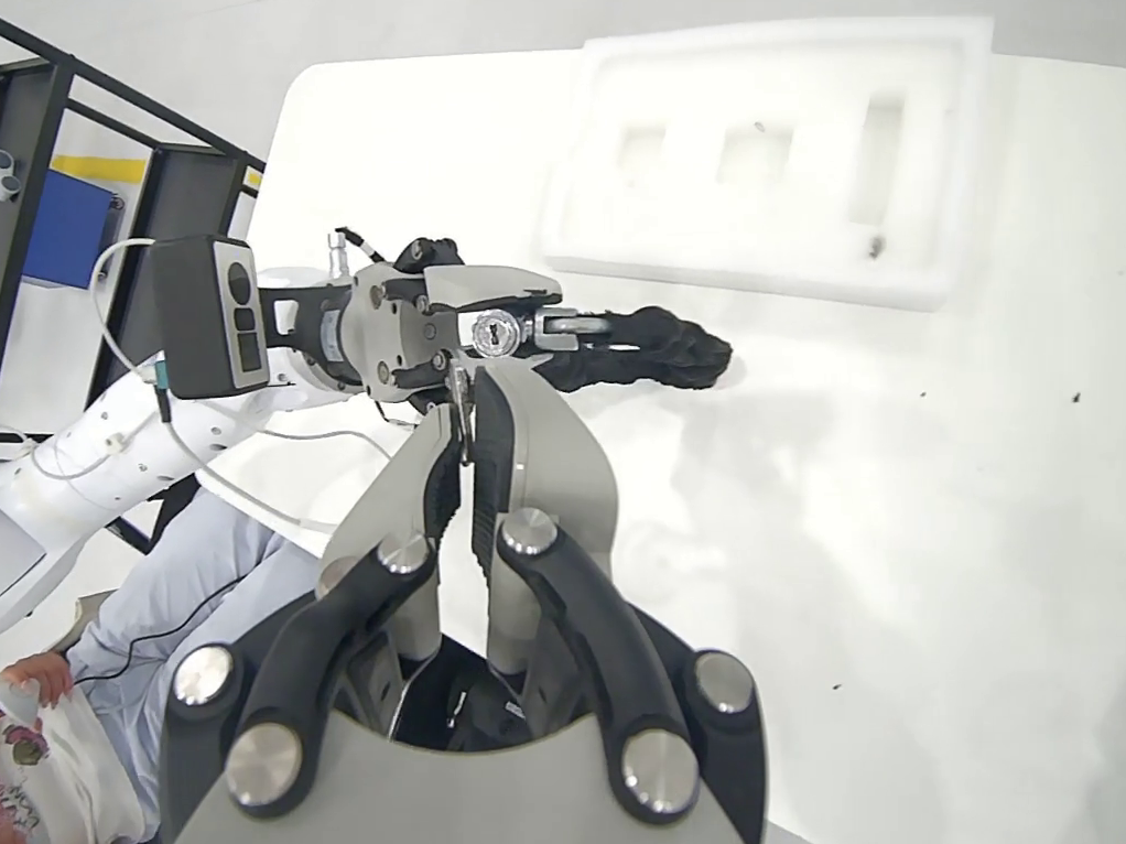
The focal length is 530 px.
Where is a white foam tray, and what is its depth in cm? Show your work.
Pixel: (770, 157)
Endpoints: (571, 122), (974, 166)
Size in the image = √((974 - 571)² + (166 - 122)²) = 405 px
Actual size ≈ 30.4 cm
Depth = focal length · actual size / size in the image = 530 · 30.4 / 405 = 39.8 cm
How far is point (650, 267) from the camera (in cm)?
43.2
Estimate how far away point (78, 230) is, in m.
1.69
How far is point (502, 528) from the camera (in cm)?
9.1
